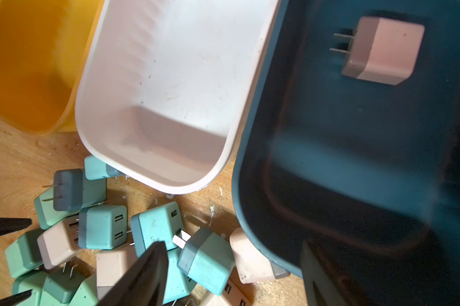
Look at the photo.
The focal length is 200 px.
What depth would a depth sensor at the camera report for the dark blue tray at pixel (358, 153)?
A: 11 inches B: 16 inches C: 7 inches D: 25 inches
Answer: C: 7 inches
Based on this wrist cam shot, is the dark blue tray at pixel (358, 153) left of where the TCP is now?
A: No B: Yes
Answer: A: No
